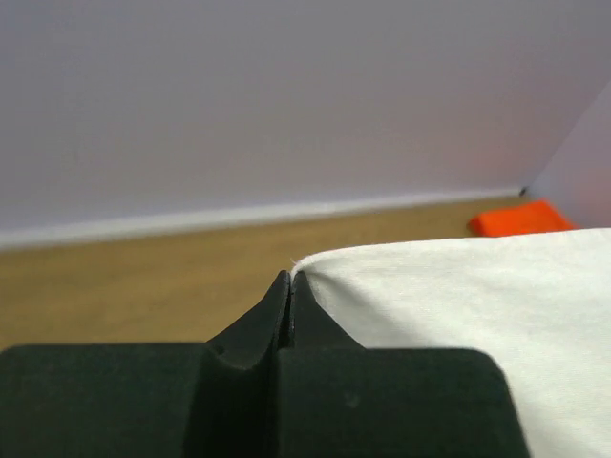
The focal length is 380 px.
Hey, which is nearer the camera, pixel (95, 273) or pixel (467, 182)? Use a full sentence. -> Of pixel (467, 182) and pixel (95, 273), the one nearer the lens is pixel (95, 273).
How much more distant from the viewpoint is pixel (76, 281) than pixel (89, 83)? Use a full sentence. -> Along the optical axis, pixel (76, 281) is offset behind pixel (89, 83) by 68 mm.
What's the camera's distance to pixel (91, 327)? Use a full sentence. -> The camera is separated from pixel (91, 327) by 478 mm.
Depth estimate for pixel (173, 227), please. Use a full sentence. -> The depth of pixel (173, 227) is 633 mm.
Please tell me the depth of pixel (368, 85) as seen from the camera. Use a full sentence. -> The distance from the camera to pixel (368, 85) is 587 mm.
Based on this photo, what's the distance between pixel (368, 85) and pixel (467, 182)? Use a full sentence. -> As the crow flies, pixel (368, 85) to pixel (467, 182) is 398 mm.
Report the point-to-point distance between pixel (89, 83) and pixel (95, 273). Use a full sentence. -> Going straight from pixel (89, 83) to pixel (95, 273) covers 259 mm.
